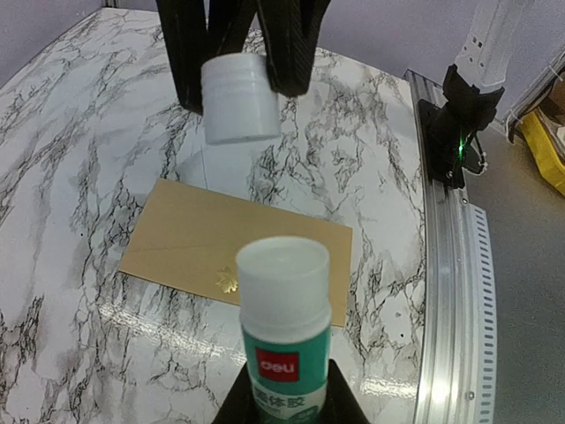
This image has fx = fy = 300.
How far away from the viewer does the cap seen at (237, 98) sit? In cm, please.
It's 6.3 centimetres away.
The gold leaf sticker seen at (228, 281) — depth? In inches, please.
Roughly 10.5 inches.
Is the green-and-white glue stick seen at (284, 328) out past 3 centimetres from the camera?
yes
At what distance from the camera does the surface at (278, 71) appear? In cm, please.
I'd say 6.4 centimetres.
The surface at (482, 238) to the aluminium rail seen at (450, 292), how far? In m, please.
Somewhere around 0.120 metres.
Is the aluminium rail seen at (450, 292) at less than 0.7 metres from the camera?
yes
